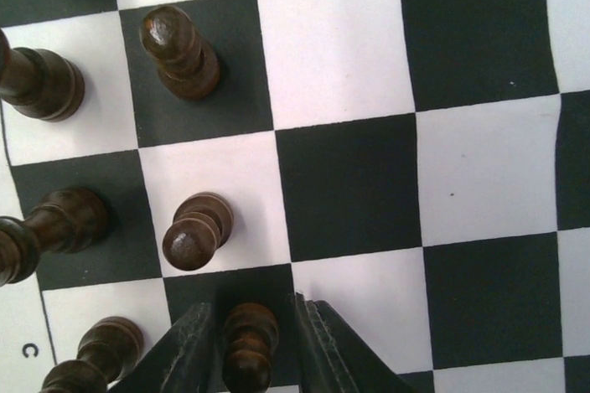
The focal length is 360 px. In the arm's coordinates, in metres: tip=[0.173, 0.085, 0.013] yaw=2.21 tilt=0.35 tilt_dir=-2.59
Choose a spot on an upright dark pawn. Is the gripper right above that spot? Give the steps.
Upright dark pawn: at (251, 342)
Going straight down, the gripper lands at: (261, 323)
Offset right in the picture ~ -0.003 m
Offset up in the picture ~ -0.002 m
Picture right, in the arm's axes = (cos(yaw), sin(yaw)) = (cos(2.21), sin(2.21)) = (-0.597, 0.803)
Picture up, in the arm's axes = (-sin(yaw), cos(yaw)) = (-0.803, -0.597)
Move = offset right * picture right + offset up * picture up = -0.003 * (-0.597, 0.803) + (-0.002) * (-0.803, -0.597) = (0.003, -0.001) m
Goal = tip + move = (0.173, 0.085) + (0.003, -0.001) = (0.176, 0.084) m
Length of the move = sqrt(0.003**2 + (-0.001)**2) = 0.003 m
Lined up (within 0.02 m)? 0.003 < 0.02, so yes
